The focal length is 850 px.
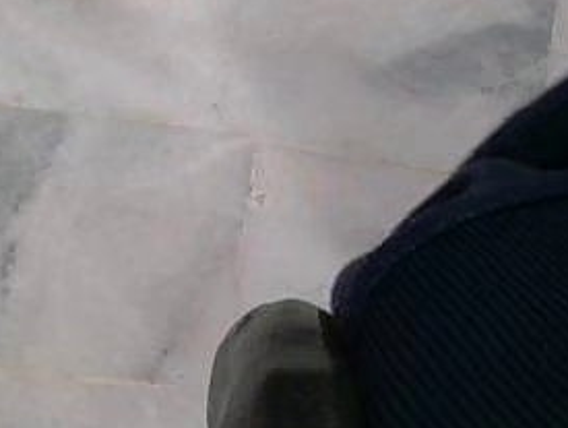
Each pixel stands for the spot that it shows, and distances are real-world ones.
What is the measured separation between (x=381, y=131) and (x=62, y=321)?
0.35 meters

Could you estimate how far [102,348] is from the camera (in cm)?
73.2

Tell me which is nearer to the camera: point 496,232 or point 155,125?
point 496,232

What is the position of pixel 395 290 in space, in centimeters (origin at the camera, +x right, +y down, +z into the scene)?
(1.1, 0.7, 7.9)

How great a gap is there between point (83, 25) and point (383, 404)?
80.6cm

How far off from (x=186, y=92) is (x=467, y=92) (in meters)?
0.28

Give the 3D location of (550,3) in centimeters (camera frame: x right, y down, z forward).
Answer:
(27.9, -21.9, 88.9)

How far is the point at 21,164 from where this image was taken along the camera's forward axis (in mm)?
775

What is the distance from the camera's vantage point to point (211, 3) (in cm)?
84.6

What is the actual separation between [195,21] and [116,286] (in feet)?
0.90

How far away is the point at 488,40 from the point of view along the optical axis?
2.856 ft

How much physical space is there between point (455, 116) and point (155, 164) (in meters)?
0.30

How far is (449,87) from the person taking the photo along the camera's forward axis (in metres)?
0.85

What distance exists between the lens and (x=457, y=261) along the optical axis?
3.01 inches

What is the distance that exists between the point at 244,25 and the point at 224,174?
15.7 cm

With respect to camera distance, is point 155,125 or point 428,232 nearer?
point 428,232

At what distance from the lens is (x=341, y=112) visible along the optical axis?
0.83 m

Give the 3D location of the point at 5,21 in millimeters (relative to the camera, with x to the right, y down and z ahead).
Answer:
(-267, -183, 820)

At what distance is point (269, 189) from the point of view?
795mm

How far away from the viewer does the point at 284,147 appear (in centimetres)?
80.9
